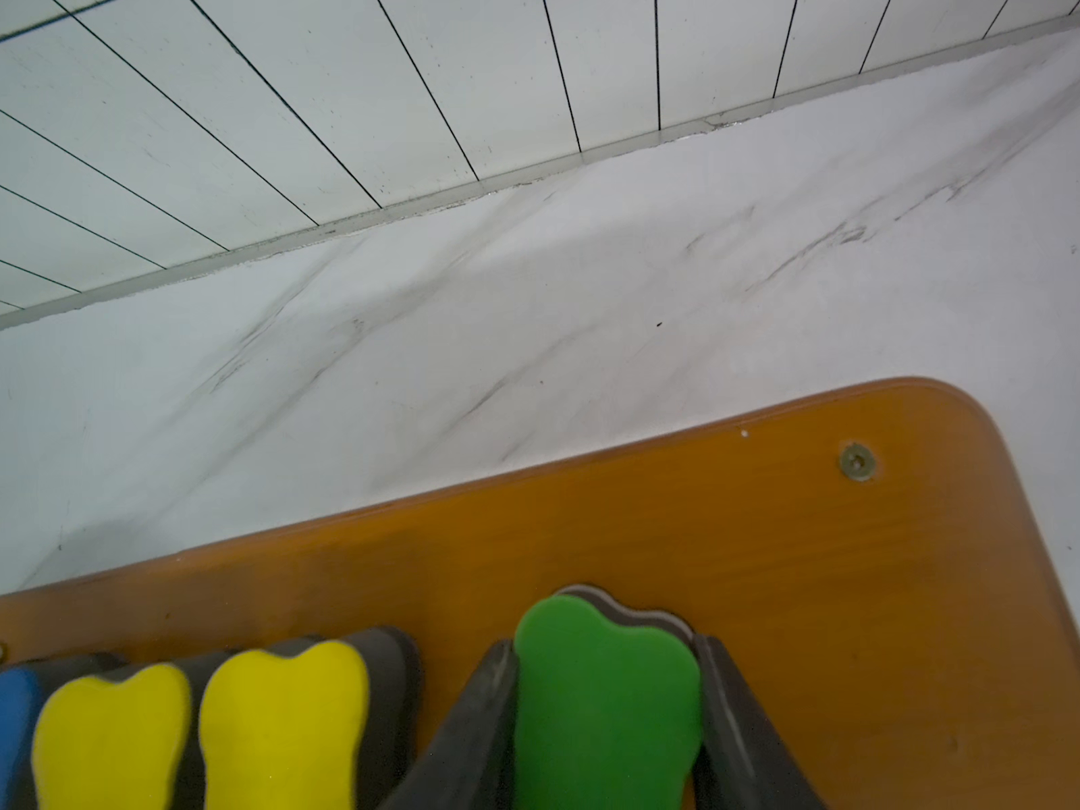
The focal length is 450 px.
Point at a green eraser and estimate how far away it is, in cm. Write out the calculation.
Position in the image: (606, 700)
Endpoints: (518, 701), (701, 703)
Apparent size = √((701 − 518)² + (703 − 701)²) = 183 px
Physical size ≈ 3.2 cm
Distance = focal length × physical size / apparent size = 450 × 3.2 / 183 = 7.9 cm
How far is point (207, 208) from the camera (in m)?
0.314
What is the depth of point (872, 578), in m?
0.099
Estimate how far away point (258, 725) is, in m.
0.093
